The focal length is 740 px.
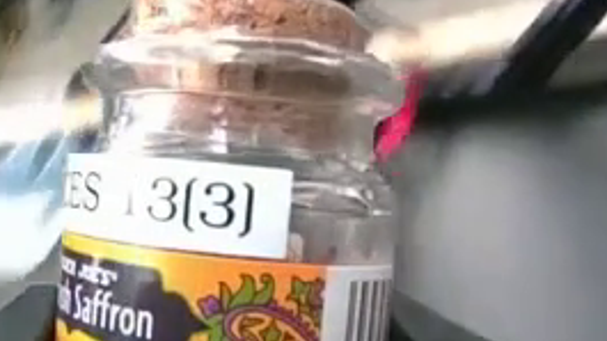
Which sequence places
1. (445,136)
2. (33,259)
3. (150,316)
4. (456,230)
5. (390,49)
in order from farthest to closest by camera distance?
(390,49), (445,136), (33,259), (456,230), (150,316)

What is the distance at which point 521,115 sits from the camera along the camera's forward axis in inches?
20.67

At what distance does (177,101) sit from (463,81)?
0.49 metres

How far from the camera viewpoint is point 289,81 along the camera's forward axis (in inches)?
3.13

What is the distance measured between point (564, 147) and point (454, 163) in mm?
61

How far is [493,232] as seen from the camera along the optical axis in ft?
1.38

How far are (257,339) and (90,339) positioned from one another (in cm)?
1.9

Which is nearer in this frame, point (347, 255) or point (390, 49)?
point (347, 255)

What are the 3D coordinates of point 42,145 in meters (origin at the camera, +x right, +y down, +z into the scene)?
(-0.183, -0.018, 0.500)

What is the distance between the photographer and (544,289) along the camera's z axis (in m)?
0.37

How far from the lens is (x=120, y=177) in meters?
0.08

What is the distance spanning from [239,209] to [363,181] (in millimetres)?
16

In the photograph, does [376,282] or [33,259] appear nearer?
[376,282]

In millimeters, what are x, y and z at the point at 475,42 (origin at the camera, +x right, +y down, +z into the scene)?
(130, -100, 626)

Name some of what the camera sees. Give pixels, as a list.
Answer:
- small glass saffron jar [221, 273]

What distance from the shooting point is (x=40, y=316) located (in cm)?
8.8

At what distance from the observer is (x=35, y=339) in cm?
8.1

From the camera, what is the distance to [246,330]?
3.05 inches
